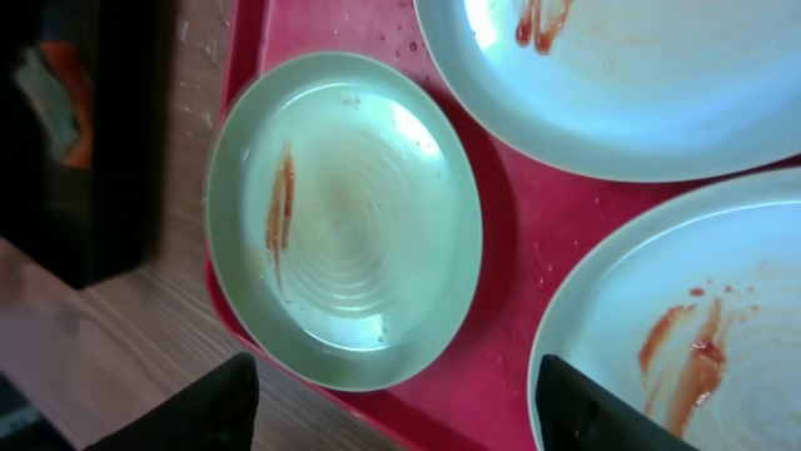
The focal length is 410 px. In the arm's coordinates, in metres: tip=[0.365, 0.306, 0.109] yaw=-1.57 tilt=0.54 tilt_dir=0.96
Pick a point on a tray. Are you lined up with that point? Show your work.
Tray: at (501, 252)
Where the gripper would land: (503, 268)
Error right in the image ≈ -0.002 m
Error up in the image ≈ 0.008 m
Image right, in the arm's axes = (cos(yaw), sin(yaw)) = (cos(-1.57), sin(-1.57)) = (0.001, -1.000)
Image up, in the arm's axes = (-sin(yaw), cos(yaw)) = (1.000, 0.001)
Move = error right × image right + error up × image up = -0.002 × (0.001, -1.000) + 0.008 × (1.000, 0.001) = (0.008, 0.002) m
New position = tip + move = (0.365, 0.306) + (0.008, 0.002) = (0.373, 0.308) m
Distance to move = √(0.008² + 0.002²) = 0.008 m
Lined up (within 0.02 m)? 0.008 < 0.02, so yes
